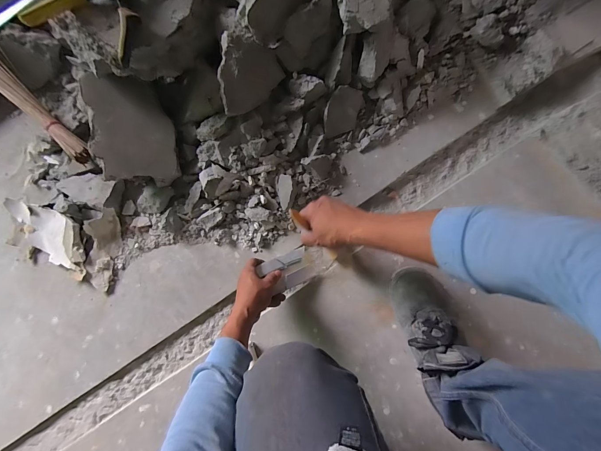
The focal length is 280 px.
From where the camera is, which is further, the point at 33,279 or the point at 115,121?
the point at 33,279

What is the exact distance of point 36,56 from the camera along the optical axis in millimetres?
705

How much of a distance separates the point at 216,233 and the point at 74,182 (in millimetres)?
376

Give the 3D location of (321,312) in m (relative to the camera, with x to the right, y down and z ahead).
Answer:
(0.047, 0.190, 0.623)

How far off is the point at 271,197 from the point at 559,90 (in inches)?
25.06

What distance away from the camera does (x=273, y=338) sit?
2.099ft

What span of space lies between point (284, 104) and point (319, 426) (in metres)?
0.563

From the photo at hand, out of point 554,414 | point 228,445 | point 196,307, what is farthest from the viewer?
point 196,307

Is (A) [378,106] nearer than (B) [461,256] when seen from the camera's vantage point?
No

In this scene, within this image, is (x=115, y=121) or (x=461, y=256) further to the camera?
(x=115, y=121)

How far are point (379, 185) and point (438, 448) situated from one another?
0.543 meters

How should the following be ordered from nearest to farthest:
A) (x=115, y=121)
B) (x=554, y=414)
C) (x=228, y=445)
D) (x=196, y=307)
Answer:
(x=554, y=414)
(x=228, y=445)
(x=115, y=121)
(x=196, y=307)

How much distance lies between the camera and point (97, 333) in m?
0.679

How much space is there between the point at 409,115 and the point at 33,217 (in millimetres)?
920

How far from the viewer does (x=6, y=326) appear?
2.357 ft

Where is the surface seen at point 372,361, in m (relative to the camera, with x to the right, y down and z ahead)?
(0.154, 0.287, 0.602)

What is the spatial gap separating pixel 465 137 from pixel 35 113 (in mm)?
970

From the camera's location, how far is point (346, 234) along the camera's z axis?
40.7 cm

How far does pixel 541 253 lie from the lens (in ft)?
0.743

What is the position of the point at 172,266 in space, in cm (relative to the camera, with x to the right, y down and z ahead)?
(-30.6, 9.8, 68.0)

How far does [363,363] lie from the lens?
605mm

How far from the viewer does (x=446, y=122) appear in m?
0.615

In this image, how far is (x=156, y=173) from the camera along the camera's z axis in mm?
611
